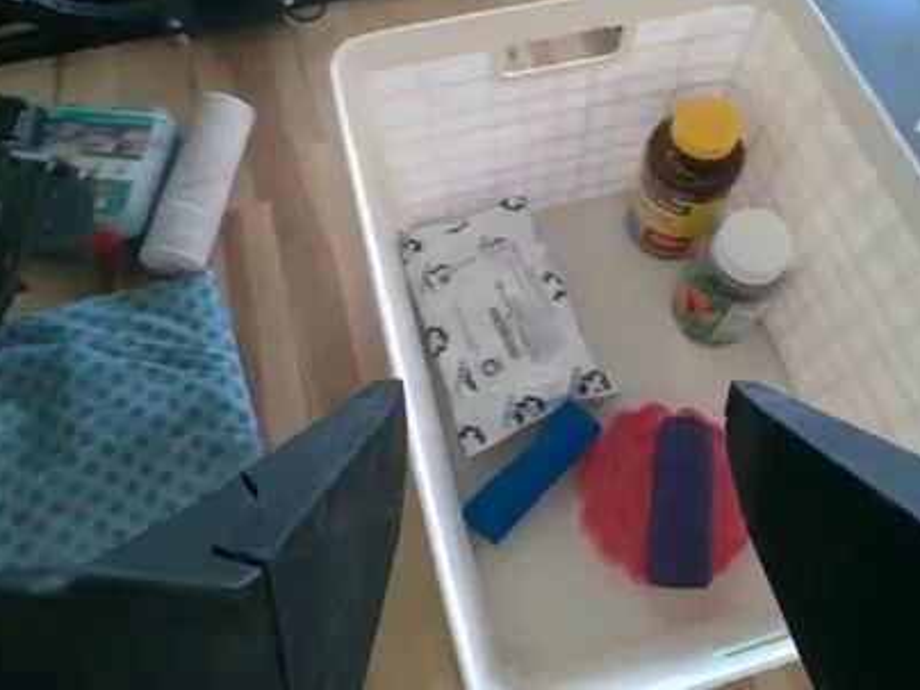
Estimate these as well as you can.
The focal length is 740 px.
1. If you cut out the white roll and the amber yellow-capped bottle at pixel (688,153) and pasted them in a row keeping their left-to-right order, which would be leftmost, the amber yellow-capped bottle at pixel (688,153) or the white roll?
The white roll
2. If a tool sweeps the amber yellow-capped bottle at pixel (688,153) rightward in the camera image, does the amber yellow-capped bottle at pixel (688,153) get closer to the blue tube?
No
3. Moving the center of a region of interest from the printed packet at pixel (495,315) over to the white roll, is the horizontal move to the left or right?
Left
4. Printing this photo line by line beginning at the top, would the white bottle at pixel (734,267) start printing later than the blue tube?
No
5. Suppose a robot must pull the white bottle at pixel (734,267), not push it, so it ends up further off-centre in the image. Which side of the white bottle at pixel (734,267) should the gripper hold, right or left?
Right
